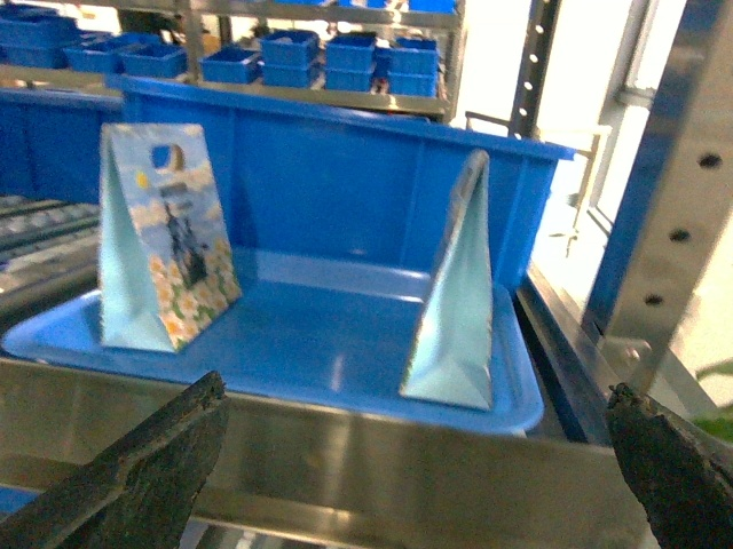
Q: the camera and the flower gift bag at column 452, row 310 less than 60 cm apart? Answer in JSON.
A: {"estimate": true}
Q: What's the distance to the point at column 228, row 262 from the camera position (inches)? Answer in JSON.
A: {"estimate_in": 16.6}
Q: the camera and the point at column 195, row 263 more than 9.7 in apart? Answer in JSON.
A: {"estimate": true}
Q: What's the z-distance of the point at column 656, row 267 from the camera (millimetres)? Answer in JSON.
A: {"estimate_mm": 315}
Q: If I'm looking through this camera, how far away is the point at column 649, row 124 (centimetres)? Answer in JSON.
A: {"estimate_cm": 30.6}
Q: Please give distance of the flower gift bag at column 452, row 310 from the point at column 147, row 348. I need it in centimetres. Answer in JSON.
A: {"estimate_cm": 21.4}
